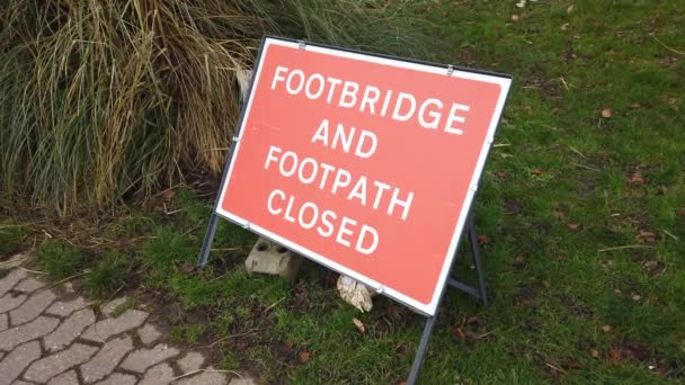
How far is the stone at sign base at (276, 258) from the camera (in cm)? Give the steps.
Opposite edges: (249, 252), (295, 274)
Actual size ≈ 25.9 cm
Size in pixels = √((295 - 249)² + (274 - 252)²) = 51 px
Focal length ≈ 550 px
Depth = focal length × actual size / size in pixels = 550 × 25.9 / 51 = 279.3 cm
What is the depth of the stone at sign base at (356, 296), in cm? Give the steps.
Opposite edges: (336, 283), (373, 303)
Actual size ≈ 19.7 cm
Size in pixels = √((373 - 336)² + (303 - 283)²) = 42 px
Depth = focal length × actual size / size in pixels = 550 × 19.7 / 42 = 258.0 cm
